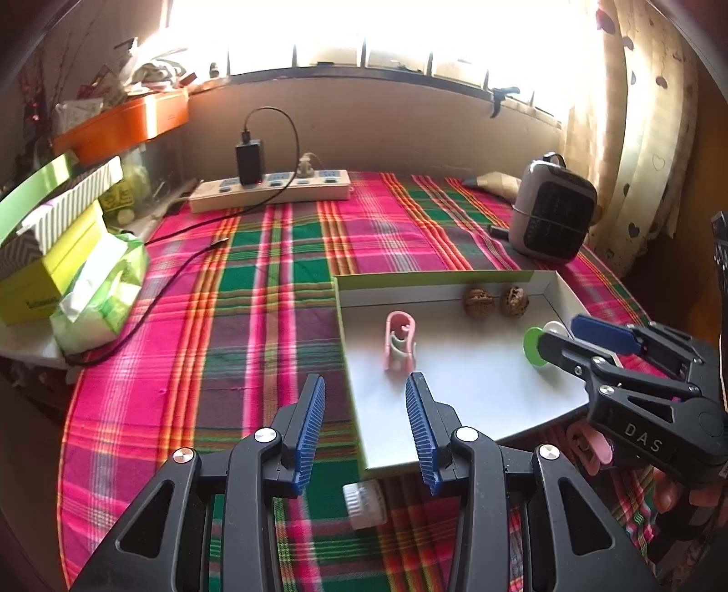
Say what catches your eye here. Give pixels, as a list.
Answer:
- ridged clear bottle cap [364,503]

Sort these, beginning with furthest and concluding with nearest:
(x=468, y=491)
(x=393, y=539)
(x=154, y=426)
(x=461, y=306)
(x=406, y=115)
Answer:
1. (x=406, y=115)
2. (x=461, y=306)
3. (x=154, y=426)
4. (x=393, y=539)
5. (x=468, y=491)

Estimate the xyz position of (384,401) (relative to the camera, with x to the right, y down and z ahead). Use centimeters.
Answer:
(1.4, 6.1, 17.9)

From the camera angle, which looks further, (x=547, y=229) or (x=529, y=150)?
(x=529, y=150)

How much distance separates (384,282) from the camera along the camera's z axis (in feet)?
0.740

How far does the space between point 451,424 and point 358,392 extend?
0.106 meters

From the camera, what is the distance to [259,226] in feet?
1.084

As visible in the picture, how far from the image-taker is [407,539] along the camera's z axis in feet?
0.387

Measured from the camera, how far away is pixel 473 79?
0.428m

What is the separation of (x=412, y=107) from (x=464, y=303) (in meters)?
0.469

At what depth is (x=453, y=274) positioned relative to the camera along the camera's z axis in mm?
232

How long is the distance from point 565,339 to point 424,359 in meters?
0.105

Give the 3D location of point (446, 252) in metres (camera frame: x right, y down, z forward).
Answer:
(0.098, -0.067, 0.315)

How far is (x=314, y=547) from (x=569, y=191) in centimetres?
41.5

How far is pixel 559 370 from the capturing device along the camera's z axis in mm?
202

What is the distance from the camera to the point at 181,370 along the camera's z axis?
18.1 cm

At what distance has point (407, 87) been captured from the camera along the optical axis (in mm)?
432

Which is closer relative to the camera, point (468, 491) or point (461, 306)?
point (468, 491)
